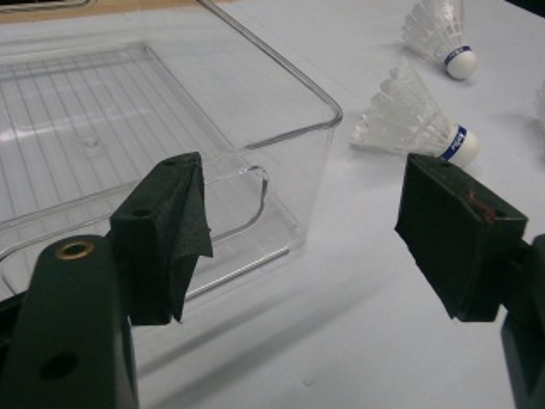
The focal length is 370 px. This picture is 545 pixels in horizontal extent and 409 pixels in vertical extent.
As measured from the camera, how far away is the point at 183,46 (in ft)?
1.096

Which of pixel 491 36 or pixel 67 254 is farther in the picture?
pixel 491 36

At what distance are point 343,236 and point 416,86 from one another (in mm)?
106

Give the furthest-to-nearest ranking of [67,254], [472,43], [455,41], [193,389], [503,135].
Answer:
[472,43], [455,41], [503,135], [193,389], [67,254]

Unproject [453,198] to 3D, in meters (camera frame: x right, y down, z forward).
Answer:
(0.042, -0.001, 0.084)

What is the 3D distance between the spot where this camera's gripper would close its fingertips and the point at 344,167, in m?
0.139

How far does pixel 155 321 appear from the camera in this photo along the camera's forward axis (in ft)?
0.267

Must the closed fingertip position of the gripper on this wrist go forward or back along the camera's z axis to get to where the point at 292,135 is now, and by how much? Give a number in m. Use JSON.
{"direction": "forward", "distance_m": 0.020}

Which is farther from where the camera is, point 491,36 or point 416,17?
point 491,36

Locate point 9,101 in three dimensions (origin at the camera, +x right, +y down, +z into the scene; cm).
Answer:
(-17.8, -7.0, 25.4)

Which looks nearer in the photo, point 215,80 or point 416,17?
point 215,80

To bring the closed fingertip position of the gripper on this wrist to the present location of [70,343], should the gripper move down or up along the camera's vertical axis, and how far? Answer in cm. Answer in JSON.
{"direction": "down", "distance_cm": 2.4}

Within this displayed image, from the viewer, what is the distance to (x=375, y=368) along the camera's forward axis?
15.2 centimetres

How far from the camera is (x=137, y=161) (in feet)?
0.739

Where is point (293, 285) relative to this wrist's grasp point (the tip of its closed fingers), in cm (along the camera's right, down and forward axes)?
(0.2, 4.3, 6.9)

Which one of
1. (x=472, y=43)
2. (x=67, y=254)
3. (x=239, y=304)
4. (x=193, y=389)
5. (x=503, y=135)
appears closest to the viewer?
(x=67, y=254)

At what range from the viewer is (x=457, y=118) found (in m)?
0.297

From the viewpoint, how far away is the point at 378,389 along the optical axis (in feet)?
0.482

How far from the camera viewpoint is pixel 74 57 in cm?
30.4

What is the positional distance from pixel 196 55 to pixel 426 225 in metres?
0.287

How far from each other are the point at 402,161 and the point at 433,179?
0.168 m

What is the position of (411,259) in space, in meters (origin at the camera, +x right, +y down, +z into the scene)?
(0.074, 0.029, 0.193)

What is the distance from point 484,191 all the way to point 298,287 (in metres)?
0.106

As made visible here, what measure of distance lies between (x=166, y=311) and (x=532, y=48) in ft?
1.668

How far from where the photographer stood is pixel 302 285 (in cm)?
17.7

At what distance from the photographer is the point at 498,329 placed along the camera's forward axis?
0.170m
